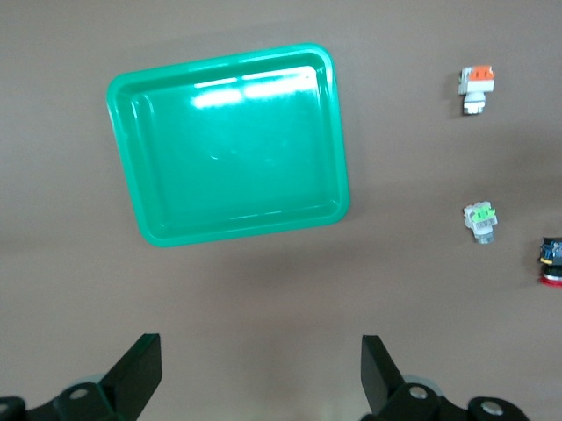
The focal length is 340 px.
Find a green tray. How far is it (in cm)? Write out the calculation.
Pixel: (228, 145)
Endpoints: (122, 164), (342, 130)
Size in pixels = sqrt((342 - 122)^2 + (164 - 130)^2) = 223 px
Real size: about 33.4 cm
Depth = focal length * real size / size in pixels = 340 * 33.4 / 223 = 50.9 cm
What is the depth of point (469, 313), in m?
0.590
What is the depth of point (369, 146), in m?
0.528
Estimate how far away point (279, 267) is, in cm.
57.6
